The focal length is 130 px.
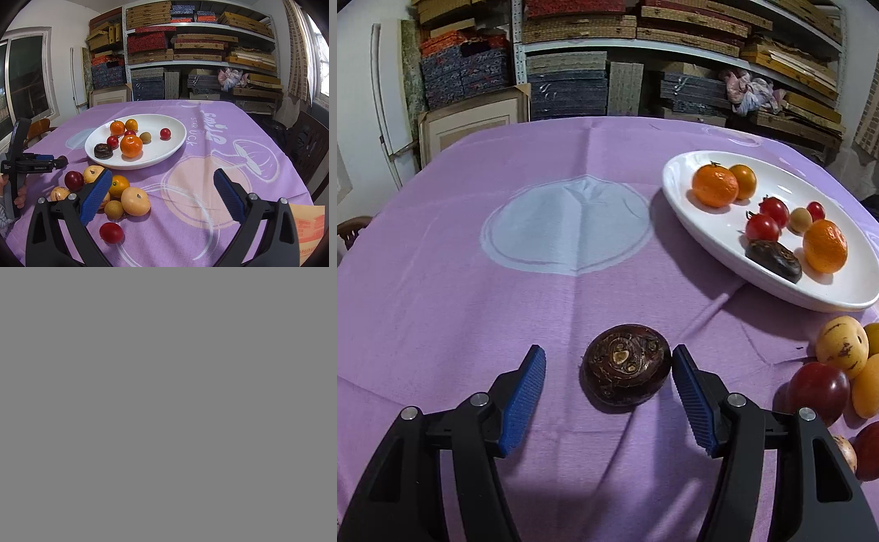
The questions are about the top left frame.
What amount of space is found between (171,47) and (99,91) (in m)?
1.056

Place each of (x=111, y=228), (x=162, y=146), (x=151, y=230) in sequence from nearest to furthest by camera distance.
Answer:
1. (x=111, y=228)
2. (x=151, y=230)
3. (x=162, y=146)

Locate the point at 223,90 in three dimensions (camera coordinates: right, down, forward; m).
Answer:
(0.640, -0.469, 1.144)

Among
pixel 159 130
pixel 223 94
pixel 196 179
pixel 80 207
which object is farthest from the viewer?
pixel 223 94

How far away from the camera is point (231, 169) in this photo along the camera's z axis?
0.217 m

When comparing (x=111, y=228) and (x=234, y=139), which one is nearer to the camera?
(x=111, y=228)

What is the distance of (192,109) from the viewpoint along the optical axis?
0.547m

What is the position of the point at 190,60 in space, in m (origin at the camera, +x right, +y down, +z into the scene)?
(0.299, -0.799, 1.156)

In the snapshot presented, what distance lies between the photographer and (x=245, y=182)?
18.1 centimetres

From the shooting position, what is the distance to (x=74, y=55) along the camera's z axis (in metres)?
1.067

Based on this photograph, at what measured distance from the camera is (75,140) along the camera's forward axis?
0.369 m

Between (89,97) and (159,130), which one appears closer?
(159,130)

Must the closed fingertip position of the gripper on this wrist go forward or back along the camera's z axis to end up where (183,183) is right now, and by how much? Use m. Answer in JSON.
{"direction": "forward", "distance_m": 0.071}

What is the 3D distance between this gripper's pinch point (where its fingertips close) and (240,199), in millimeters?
83

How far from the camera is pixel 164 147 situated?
0.950 ft

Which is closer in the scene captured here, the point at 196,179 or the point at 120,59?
the point at 196,179

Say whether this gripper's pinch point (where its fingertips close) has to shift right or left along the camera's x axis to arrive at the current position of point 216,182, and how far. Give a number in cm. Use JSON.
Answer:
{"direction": "right", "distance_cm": 4.6}

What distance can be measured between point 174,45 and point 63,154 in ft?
4.458

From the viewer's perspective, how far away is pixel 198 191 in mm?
183

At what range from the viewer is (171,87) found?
137.6 centimetres

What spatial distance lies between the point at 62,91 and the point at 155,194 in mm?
1610

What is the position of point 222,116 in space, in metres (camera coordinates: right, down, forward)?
(0.241, -0.074, 0.462)

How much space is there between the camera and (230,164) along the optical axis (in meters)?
0.228

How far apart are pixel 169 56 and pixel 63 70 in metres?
1.281

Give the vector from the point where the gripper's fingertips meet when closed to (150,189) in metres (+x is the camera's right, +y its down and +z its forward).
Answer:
(-0.021, 0.053, 0.065)

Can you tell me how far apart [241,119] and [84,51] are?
193.0cm

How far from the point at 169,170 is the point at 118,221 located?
0.425 ft
